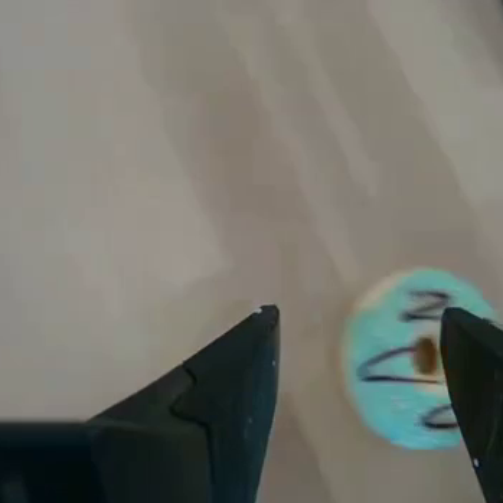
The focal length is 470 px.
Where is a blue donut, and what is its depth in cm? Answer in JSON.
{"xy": [397, 382], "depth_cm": 20.7}
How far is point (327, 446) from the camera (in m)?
0.221
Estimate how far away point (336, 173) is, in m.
0.254
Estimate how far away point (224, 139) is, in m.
0.241
